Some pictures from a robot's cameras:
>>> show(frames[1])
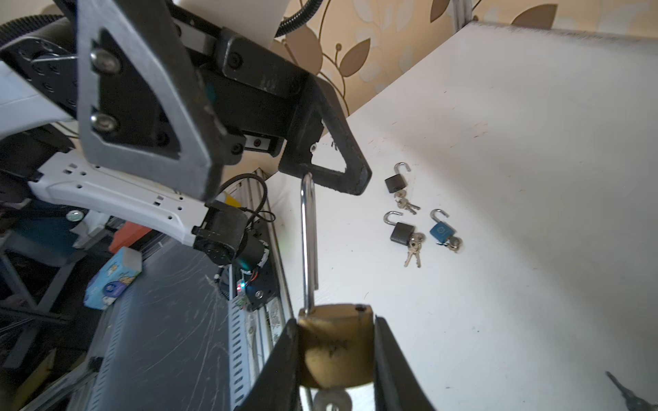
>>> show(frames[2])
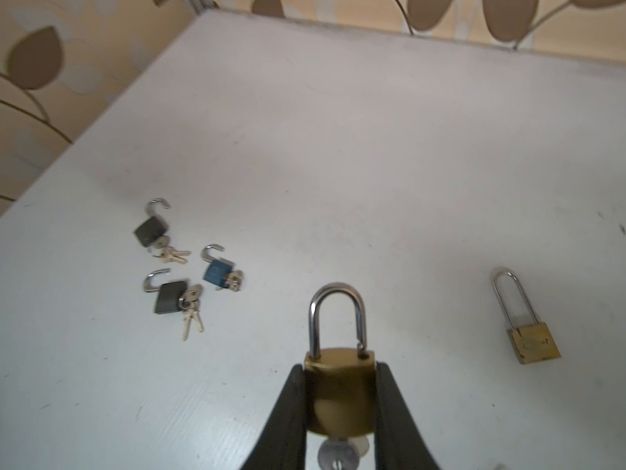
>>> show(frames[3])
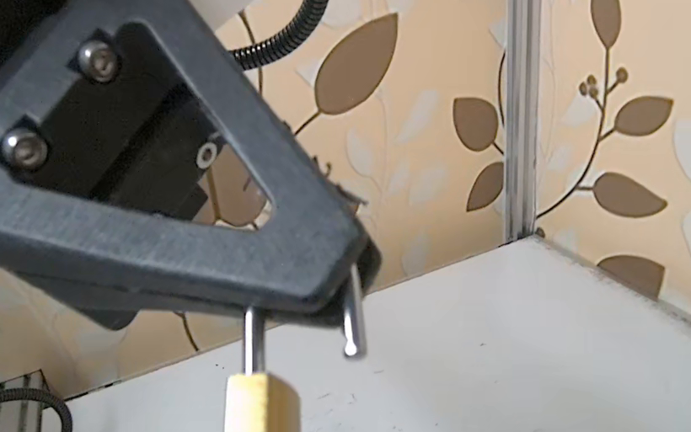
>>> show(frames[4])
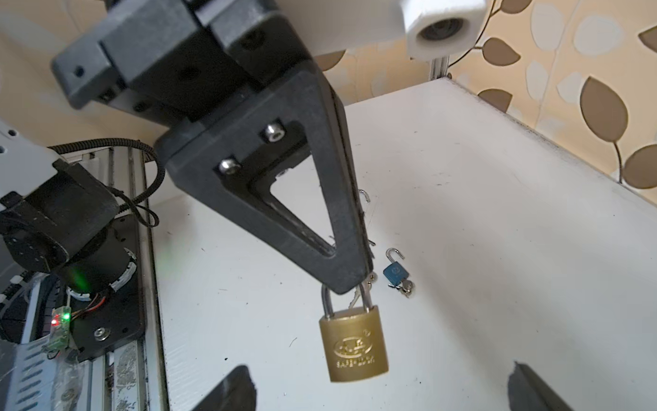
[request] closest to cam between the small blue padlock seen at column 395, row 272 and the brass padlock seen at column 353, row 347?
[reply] brass padlock
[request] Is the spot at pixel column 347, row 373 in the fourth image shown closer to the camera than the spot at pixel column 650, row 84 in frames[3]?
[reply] yes
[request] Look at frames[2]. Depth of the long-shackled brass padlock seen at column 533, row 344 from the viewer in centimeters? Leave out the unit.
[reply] 19.8
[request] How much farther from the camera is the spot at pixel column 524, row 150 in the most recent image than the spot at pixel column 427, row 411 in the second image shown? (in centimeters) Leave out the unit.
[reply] 34.9
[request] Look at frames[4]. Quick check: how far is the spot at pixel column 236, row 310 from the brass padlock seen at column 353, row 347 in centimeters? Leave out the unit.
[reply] 31.2
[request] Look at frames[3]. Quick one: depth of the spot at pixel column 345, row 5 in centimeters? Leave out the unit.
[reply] 72.2
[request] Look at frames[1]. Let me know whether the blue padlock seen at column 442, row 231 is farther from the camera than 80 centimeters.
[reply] no
